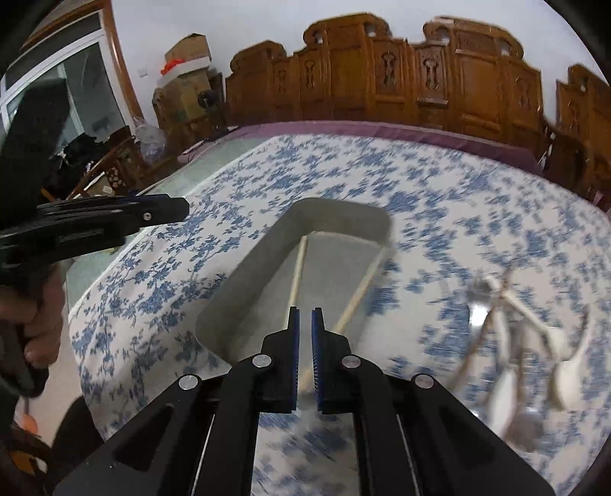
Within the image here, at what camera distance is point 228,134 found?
4.788ft

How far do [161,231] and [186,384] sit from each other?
417 millimetres

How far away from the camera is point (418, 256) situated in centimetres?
25.4

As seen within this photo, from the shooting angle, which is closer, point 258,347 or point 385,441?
point 385,441

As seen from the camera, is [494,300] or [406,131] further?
[406,131]

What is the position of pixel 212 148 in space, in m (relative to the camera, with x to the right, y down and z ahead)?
(-0.350, -0.418, 0.787)

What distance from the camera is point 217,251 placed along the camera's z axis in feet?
1.10

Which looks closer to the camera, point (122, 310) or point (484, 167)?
point (122, 310)

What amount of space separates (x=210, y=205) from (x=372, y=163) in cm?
34.4

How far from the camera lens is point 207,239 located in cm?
36.5

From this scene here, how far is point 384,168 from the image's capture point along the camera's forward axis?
421 mm

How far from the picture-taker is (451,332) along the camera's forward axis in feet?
0.60

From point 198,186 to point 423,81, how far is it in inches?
43.59

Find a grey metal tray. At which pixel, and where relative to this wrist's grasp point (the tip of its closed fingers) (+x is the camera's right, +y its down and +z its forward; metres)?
(244, 282), offset (-0.061, -0.011, 0.105)

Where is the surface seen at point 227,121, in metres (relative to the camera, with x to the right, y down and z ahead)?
(-0.634, -1.127, 1.647)

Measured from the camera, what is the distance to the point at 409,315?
0.681ft

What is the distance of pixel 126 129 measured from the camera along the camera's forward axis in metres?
0.83

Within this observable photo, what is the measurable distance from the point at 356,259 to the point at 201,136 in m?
1.77
